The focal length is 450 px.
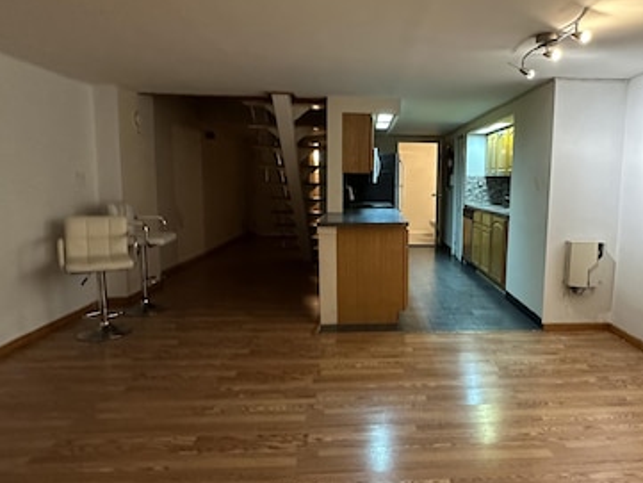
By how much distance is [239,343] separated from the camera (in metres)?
3.98

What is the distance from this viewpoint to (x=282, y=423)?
8.73ft

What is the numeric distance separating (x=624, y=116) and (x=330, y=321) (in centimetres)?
327

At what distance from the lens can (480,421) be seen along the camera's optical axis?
250cm

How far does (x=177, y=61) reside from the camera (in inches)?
149

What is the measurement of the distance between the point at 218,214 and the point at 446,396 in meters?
6.44

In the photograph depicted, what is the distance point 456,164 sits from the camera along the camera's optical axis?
7.59m

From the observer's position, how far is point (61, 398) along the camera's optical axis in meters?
3.18

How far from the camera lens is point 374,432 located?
2.48 m

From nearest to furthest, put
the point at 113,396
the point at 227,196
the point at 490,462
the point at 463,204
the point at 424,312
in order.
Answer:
the point at 490,462
the point at 113,396
the point at 424,312
the point at 463,204
the point at 227,196

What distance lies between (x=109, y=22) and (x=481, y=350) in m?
3.42

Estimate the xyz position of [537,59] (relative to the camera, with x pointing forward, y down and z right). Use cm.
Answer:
(318, -139, 166)

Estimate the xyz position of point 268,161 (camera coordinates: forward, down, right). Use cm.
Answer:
(974, -168, -99)

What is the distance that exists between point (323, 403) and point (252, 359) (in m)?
0.94

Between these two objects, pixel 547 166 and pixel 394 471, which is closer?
pixel 394 471

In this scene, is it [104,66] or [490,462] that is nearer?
[490,462]

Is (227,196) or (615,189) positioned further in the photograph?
(227,196)

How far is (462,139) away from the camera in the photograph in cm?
719

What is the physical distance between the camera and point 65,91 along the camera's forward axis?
465 centimetres

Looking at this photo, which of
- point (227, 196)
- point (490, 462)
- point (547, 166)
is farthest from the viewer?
point (227, 196)

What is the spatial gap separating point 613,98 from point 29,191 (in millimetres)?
5054

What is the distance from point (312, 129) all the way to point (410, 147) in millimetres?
4279

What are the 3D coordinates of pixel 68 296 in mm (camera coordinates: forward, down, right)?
(4778, 515, -2304)
